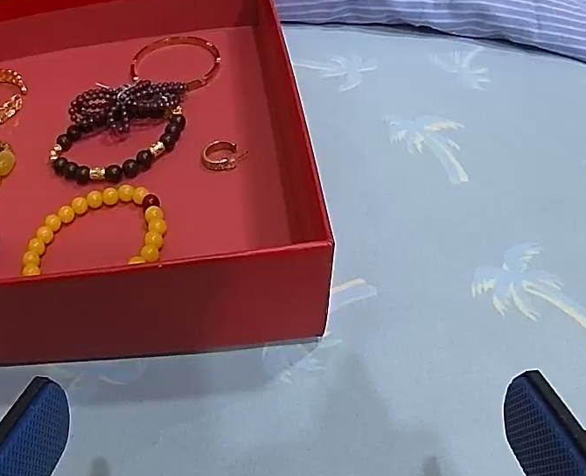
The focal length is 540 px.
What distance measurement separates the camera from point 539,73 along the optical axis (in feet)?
1.02

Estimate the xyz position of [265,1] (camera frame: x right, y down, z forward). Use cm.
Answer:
(-1.5, -13.4, 28.6)

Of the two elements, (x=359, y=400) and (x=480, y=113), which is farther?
(x=480, y=113)

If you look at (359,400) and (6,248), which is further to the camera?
(6,248)

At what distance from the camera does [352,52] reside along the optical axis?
12.55 inches

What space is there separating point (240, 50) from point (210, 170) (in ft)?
0.36

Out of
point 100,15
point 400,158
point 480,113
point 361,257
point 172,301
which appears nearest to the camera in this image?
point 172,301

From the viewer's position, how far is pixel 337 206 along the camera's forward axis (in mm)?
232

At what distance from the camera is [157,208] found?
0.726ft

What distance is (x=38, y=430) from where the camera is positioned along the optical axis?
0.09 metres

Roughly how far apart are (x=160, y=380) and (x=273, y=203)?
0.298 feet

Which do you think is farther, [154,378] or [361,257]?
[361,257]

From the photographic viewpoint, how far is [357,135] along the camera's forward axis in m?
0.26

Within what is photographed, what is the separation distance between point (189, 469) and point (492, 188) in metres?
0.18

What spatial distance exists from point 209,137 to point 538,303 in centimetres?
17.0

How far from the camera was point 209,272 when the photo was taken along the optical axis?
151mm

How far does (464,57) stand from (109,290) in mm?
267

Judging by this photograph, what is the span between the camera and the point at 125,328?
167 millimetres

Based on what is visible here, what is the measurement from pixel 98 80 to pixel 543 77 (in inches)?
10.90

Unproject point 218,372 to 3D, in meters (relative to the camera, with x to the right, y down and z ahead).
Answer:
(-0.025, 0.046, 0.181)

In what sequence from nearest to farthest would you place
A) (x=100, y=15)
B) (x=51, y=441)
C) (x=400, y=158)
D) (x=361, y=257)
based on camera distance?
(x=51, y=441) < (x=361, y=257) < (x=400, y=158) < (x=100, y=15)

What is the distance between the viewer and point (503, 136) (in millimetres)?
266

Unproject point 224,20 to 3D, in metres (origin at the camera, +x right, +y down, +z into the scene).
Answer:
(-0.045, -0.142, 0.333)
